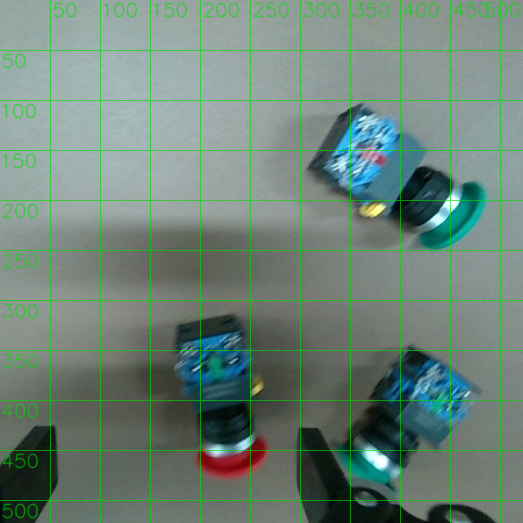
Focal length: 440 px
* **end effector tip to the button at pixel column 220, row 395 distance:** 5.5 centimetres.
